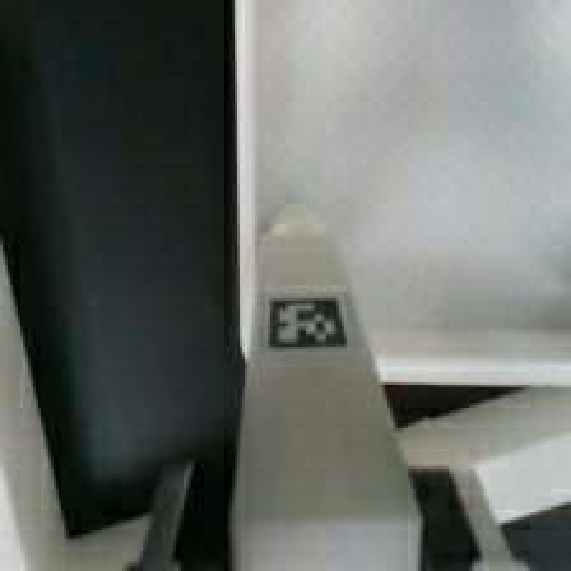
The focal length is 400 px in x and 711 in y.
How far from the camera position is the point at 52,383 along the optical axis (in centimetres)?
21.5

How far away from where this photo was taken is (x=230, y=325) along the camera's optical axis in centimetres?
20.9

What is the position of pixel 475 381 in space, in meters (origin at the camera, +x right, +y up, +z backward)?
(0.083, -0.025, -0.181)

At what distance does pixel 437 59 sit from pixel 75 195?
0.178 m

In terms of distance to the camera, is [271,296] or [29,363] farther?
[29,363]

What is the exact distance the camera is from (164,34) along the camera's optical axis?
0.618ft

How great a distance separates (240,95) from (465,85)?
0.105 meters

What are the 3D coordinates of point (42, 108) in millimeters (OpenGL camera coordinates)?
(-119, 47, -194)

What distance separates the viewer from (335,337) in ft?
0.347

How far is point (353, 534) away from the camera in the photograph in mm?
64

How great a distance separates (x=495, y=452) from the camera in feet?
0.620

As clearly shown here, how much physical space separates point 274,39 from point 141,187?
76 millimetres

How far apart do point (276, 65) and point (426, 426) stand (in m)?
0.129

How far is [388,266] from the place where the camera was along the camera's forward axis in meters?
0.200

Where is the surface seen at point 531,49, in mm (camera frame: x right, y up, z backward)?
(112, 60, -186)

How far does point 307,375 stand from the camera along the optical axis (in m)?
0.094

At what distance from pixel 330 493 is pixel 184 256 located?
5.91 inches

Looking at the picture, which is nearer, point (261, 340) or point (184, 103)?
point (261, 340)

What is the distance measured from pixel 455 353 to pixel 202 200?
0.418ft

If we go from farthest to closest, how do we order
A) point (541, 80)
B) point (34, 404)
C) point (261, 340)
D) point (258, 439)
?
point (34, 404) > point (541, 80) > point (261, 340) > point (258, 439)

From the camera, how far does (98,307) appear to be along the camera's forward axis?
208 mm

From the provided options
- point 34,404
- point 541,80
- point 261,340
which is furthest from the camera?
point 34,404

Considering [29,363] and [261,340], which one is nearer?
[261,340]
